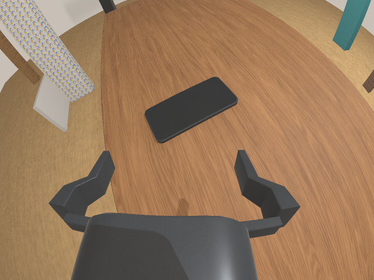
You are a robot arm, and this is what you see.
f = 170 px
How do the spot at 121,41 and the spot at 372,172 compare, which is closer to the camera? Reply in plain English.
Answer: Checking the spot at 121,41 against the spot at 372,172, the one with less depth is the spot at 372,172.
How do the spot at 192,65 and the phone at pixel 189,108 compare, which is closer to the camera? Reply in plain English.
Answer: Checking the spot at 192,65 against the phone at pixel 189,108, the one with less depth is the phone at pixel 189,108.
How do the spot at 232,74 and the spot at 153,18 compare, which is closer to the camera? Reply in plain English.
Answer: Checking the spot at 232,74 against the spot at 153,18, the one with less depth is the spot at 232,74.
How do the spot at 176,43 and the spot at 37,125 compare, which is closer to the camera? Reply in plain English.
Answer: Checking the spot at 176,43 against the spot at 37,125, the one with less depth is the spot at 176,43.
